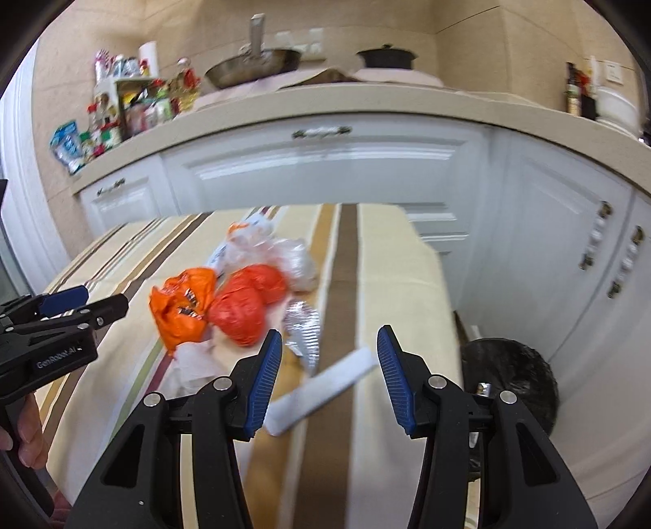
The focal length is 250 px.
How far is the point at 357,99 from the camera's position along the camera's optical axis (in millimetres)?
405

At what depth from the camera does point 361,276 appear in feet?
0.828

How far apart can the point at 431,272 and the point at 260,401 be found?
22.5 centimetres

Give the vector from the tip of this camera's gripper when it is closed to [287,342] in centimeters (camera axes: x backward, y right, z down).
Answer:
(-4.9, -3.2, 1.5)

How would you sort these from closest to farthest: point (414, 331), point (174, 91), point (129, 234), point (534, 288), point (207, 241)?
point (414, 331), point (207, 241), point (534, 288), point (129, 234), point (174, 91)

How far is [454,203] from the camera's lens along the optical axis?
22.43 inches

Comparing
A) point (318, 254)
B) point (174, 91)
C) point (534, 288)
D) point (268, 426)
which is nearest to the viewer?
point (268, 426)

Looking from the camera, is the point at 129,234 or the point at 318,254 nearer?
the point at 318,254

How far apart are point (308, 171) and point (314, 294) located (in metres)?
0.371

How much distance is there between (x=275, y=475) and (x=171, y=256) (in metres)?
0.337

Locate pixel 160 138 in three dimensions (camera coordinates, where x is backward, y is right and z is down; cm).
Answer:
(-41.5, -38.8, -30.9)

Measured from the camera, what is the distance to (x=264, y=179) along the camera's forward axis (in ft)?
1.708

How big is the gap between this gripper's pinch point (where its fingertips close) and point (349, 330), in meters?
0.072

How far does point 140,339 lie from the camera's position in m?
0.198

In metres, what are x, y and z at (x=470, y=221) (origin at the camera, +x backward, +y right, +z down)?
(-0.599, 0.390, -0.144)

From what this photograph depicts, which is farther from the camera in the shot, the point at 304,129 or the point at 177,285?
the point at 304,129

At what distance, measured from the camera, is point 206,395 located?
0.067 metres

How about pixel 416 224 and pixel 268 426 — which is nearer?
pixel 268 426

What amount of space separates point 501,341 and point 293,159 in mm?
586

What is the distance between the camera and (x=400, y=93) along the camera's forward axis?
1.287ft

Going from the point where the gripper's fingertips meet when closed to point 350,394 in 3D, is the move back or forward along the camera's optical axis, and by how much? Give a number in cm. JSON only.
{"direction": "forward", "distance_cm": 2.3}

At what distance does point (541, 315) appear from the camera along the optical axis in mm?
370

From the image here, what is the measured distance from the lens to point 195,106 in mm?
515

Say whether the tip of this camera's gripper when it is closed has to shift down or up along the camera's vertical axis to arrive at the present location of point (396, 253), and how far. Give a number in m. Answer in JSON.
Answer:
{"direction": "up", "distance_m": 0.059}

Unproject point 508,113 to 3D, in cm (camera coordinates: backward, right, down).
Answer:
(-34.1, 38.1, -33.9)

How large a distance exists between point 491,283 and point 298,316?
0.605 m

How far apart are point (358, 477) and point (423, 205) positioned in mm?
593
